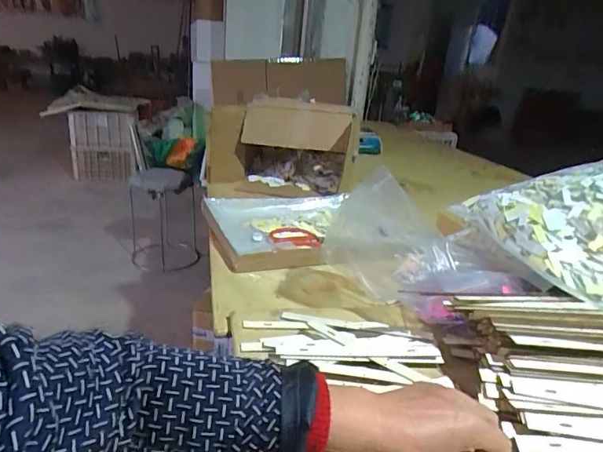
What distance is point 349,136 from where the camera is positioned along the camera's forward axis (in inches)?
44.77

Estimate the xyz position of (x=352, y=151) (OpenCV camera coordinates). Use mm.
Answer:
(132, -194, 1182)

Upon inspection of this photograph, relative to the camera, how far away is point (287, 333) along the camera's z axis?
0.591m

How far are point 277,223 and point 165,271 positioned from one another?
4.139 ft

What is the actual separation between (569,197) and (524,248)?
98 millimetres

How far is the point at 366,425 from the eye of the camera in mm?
366

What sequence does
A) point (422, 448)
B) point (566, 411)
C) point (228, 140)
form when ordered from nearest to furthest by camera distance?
1. point (422, 448)
2. point (566, 411)
3. point (228, 140)

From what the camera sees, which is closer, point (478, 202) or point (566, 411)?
point (566, 411)

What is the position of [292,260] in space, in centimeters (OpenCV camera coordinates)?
(-1.7, 6.2, 79.8)

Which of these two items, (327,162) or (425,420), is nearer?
(425,420)

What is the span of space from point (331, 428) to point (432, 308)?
273 millimetres

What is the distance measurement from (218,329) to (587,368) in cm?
42.3

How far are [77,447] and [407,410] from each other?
25.1 cm

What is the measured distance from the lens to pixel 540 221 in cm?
60.0

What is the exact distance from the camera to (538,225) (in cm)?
59.9

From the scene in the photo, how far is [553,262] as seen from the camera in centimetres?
57.2

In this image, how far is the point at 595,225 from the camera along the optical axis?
1.908 feet

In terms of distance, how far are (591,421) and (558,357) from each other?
0.208ft

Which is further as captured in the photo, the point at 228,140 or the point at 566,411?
the point at 228,140

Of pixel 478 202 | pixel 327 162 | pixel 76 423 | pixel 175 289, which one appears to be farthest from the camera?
pixel 175 289

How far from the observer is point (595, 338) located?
0.484 metres

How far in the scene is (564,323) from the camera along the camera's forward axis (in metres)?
0.500

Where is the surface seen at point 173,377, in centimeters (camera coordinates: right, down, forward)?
(-9.9, 11.6, 34.0)
